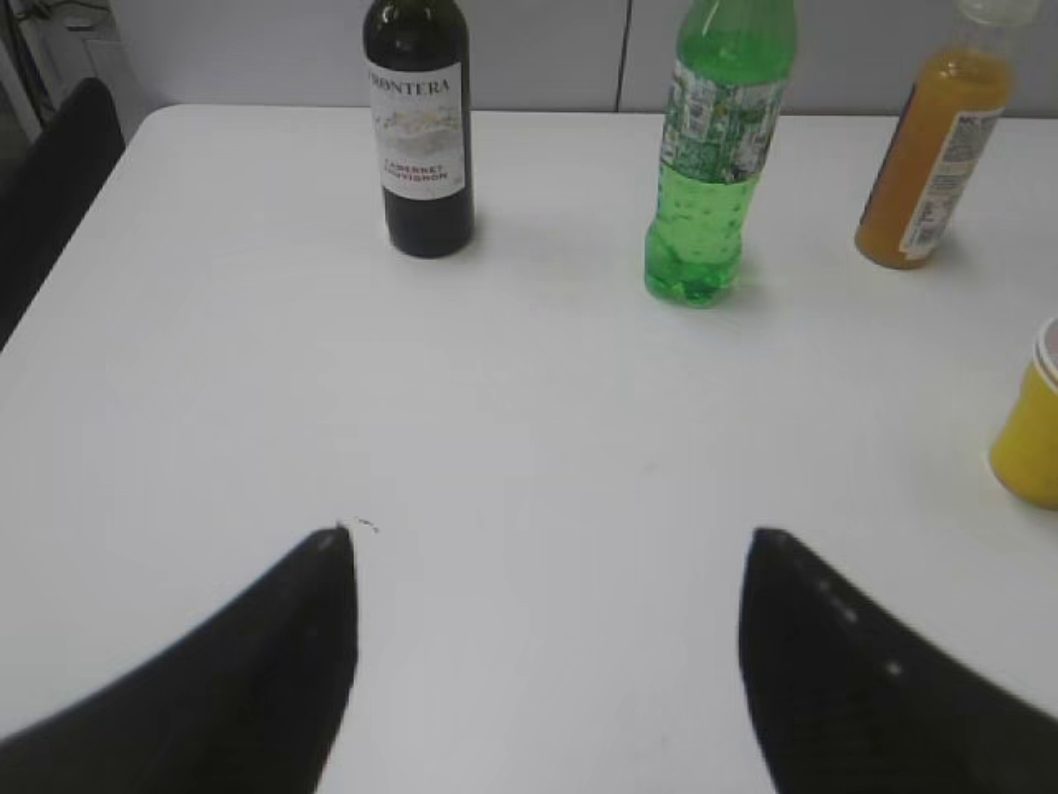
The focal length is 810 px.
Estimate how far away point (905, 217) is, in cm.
52.0
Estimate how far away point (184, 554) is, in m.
0.385
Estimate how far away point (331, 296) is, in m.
0.515
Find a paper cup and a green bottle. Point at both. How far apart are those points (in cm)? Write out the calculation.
Paper cup: pixel (1032, 437), depth ≈ 40.0 cm
Green bottle: pixel (716, 157), depth ≈ 44.0 cm
Difference across the image ≈ 20.7 cm
Depth difference = 44.0 - 40.0 = 4.0 cm
Distance = √(difference across the image² + depth difference²) = √(20.7² + 4.0²) = 21.1 cm
